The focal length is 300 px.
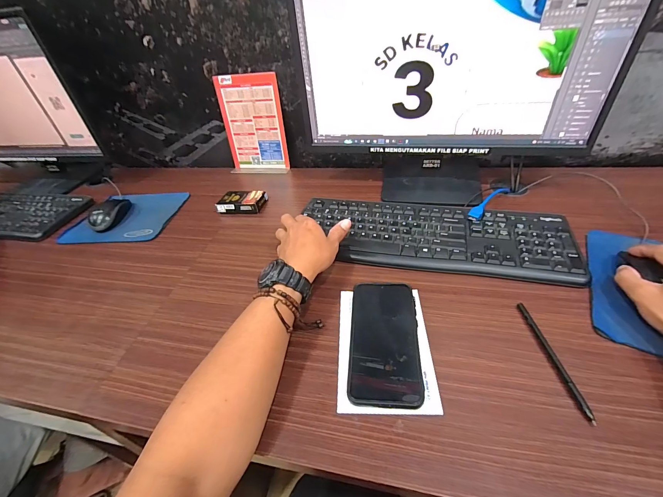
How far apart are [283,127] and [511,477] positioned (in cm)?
71.6

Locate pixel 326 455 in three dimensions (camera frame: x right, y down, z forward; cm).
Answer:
(-0.5, 20.0, 29.1)

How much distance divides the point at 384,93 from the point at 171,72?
51.4 cm

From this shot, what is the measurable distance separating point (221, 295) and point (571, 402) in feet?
1.459

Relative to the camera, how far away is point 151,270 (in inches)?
20.24

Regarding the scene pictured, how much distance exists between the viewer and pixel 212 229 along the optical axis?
59.9cm

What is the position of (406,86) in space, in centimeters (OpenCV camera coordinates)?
(12.9, -27.7, 51.7)

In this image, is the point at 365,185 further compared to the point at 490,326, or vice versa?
the point at 365,185

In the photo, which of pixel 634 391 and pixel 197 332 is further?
pixel 197 332

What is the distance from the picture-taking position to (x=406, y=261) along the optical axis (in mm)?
458

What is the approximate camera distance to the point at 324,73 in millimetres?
537

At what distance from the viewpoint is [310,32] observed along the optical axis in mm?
501

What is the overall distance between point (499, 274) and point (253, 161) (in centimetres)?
61.5

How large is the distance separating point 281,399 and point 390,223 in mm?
318

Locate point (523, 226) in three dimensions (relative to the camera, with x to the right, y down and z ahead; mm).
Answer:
(302, -35, 474)

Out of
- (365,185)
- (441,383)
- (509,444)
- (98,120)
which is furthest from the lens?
(98,120)

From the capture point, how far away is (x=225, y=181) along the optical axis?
0.757m

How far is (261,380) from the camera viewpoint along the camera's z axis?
0.994 feet

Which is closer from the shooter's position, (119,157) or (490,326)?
(490,326)

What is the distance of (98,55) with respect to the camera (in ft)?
2.348

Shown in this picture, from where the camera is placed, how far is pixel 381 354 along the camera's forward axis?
1.126 feet

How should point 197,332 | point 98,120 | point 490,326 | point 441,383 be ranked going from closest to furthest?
point 441,383, point 490,326, point 197,332, point 98,120

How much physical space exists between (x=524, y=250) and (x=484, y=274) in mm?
69
